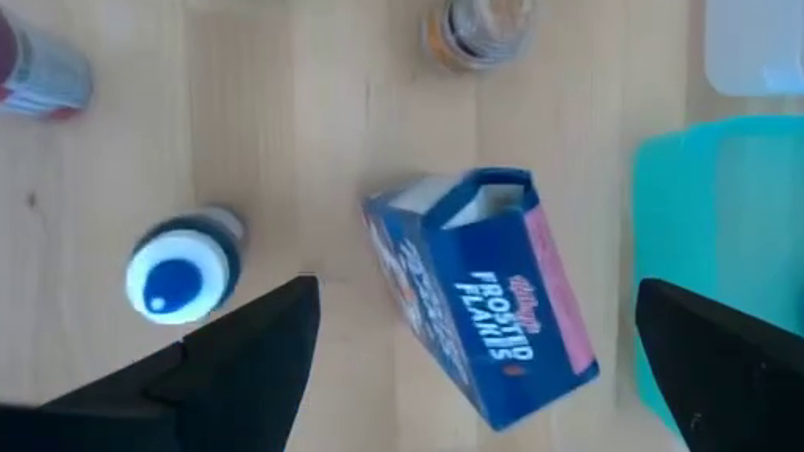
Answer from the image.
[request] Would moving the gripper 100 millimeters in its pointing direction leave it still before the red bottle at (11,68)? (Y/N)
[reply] N
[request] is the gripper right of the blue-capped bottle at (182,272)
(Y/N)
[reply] Y
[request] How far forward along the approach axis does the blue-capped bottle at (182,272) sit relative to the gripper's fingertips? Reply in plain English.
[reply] 37 millimeters.
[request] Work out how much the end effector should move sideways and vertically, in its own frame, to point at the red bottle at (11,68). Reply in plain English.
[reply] It's 142 millimeters left and 42 millimeters up in the gripper's frame.
